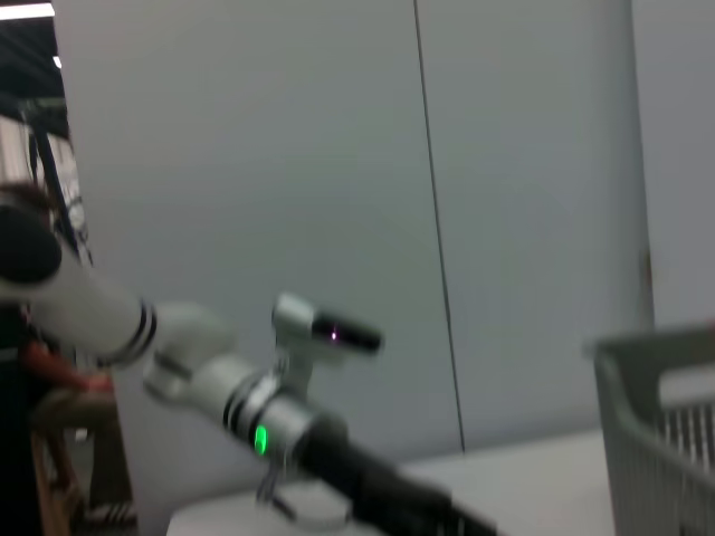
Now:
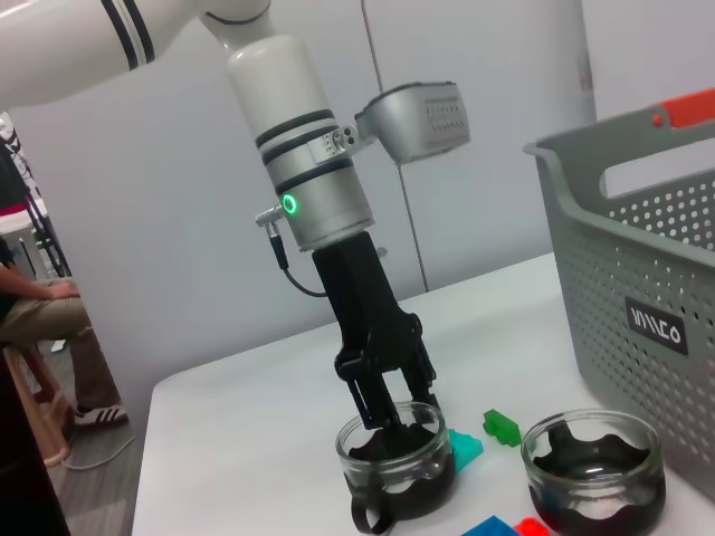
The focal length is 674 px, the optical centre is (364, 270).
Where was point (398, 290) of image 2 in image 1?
[432, 448]
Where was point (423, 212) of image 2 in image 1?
[471, 375]
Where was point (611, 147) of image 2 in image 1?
[671, 358]
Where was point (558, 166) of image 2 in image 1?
[617, 373]
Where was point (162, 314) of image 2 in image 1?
[196, 439]
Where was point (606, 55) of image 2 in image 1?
[670, 252]
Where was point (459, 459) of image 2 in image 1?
out of view
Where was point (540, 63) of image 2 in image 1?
[603, 249]
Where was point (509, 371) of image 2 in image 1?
out of view
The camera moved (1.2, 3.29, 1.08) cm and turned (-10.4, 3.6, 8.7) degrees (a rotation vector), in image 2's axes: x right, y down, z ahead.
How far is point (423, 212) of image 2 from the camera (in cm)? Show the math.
Match in image 1: (471, 375)
Lens distortion: small
Without the rotation = (471, 375) rotated by (10.4, -3.6, -8.7) degrees = (432, 238)
Shift in y = 238 - 212 = 26 px
Pixels from centre = 238 - 270 = -32 px
Depth = (focal length * move down - pixels from centre * move ahead) / shift = (674 * 3.29 - (-32) * 1.08) / 26 = (2217.46 - (-34.56)) / 26 = 2252.02 / 26 = 86.6 cm
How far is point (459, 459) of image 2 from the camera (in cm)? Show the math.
Match in image 1: out of view, so can't triangulate
Estimated depth ~ 48.3 cm
